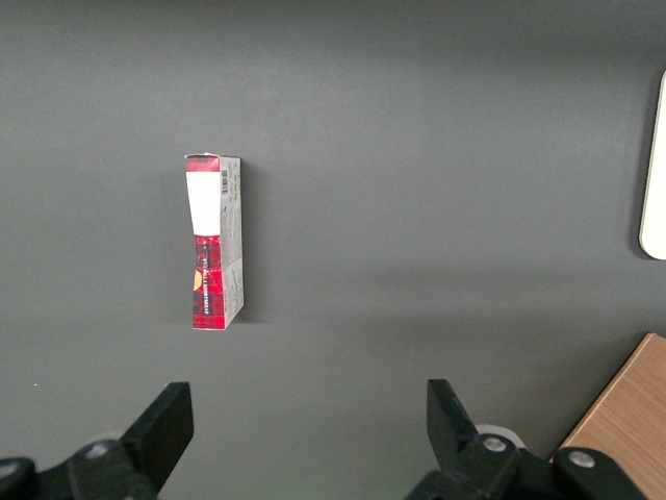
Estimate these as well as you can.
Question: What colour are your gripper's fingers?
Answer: My gripper's fingers are black.

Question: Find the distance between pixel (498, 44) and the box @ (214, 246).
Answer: 0.421 meters

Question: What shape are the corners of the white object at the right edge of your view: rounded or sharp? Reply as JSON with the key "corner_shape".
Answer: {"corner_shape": "rounded"}

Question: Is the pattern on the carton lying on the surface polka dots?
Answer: No, it's a plaid pattern.

